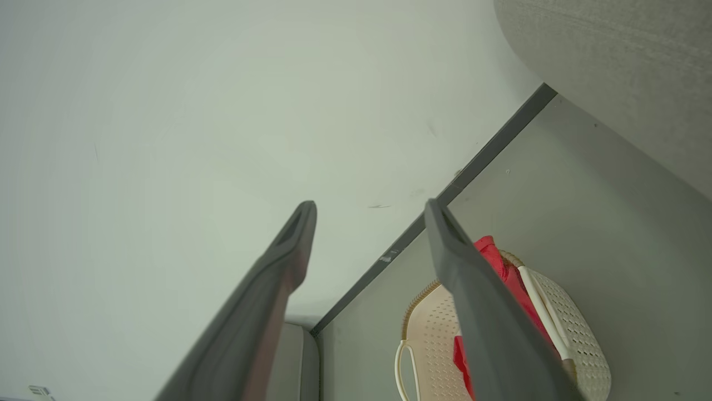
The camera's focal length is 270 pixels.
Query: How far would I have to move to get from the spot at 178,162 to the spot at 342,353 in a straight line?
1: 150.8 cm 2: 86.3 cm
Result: 2
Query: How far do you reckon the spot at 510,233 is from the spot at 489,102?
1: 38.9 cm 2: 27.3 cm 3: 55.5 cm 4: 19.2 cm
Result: 2
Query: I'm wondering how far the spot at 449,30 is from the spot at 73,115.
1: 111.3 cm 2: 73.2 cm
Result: 2
